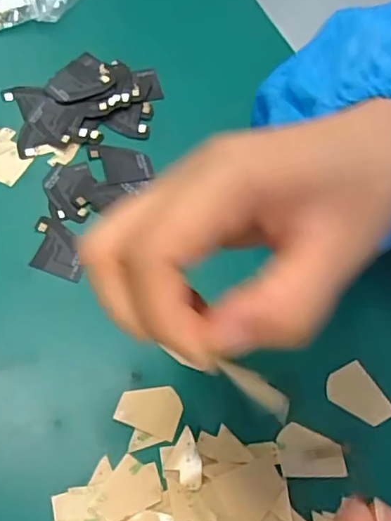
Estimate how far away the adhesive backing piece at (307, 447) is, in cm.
25.8
